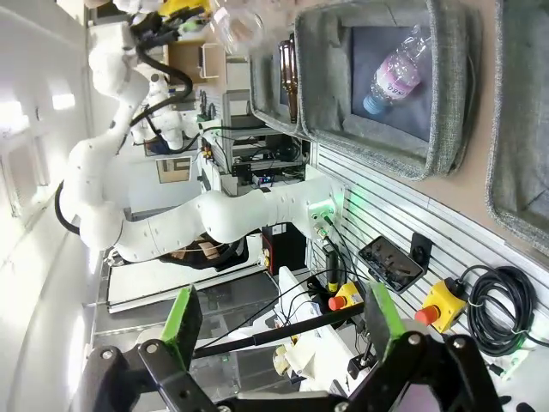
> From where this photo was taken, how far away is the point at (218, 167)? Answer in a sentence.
The z-distance from the camera to the point at (218, 167) is 2.51 m.
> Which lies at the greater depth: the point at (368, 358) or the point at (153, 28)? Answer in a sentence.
Between the point at (368, 358) and the point at (153, 28), the greater distance from the camera belongs to the point at (368, 358).
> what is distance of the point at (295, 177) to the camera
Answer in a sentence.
Seen from the camera, the point at (295, 177) lies at a depth of 2.43 m.
